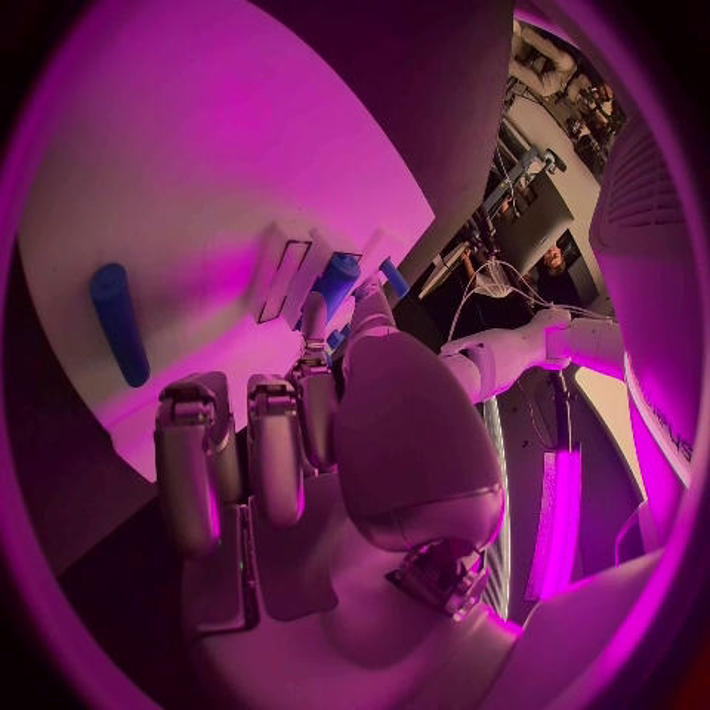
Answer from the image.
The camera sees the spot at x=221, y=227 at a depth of 68 millimetres.
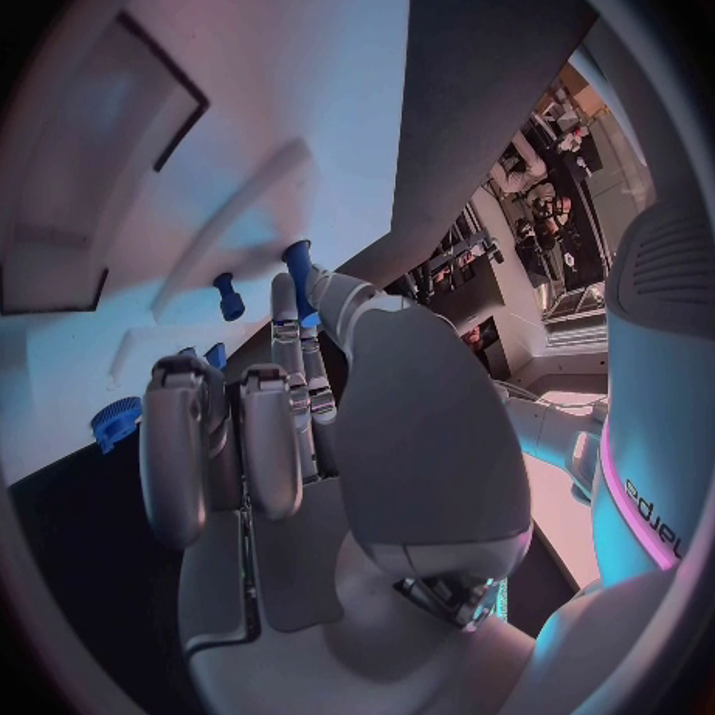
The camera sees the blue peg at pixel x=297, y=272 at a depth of 124 millimetres.
